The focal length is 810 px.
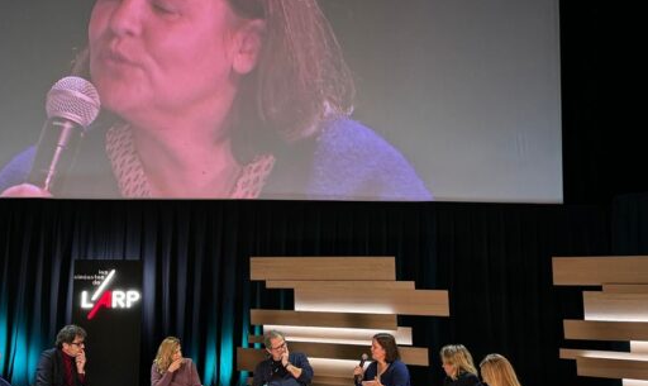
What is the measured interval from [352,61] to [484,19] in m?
1.23

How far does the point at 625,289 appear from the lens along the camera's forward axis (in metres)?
6.45

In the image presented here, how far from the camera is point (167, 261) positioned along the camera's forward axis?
8154mm

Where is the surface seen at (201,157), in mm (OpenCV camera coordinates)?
(-1079, -313, 7136)

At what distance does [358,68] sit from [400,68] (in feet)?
1.23

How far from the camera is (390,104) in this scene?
24.0 feet

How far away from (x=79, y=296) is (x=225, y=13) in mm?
3001

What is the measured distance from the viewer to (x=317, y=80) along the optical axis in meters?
7.28

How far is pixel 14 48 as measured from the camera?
23.6 feet

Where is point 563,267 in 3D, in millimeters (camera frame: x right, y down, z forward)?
(1896, 587, 6681)

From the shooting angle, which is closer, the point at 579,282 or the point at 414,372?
the point at 579,282

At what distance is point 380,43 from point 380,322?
246cm

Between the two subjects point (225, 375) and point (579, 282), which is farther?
point (225, 375)

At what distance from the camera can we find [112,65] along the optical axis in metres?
7.18

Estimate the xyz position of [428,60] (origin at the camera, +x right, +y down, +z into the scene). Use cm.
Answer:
(93, -119, 733)

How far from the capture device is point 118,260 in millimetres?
7839

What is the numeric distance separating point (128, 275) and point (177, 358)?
219 centimetres

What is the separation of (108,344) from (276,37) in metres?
3.24

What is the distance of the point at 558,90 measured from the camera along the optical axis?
7339 millimetres

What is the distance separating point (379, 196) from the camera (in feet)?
23.5
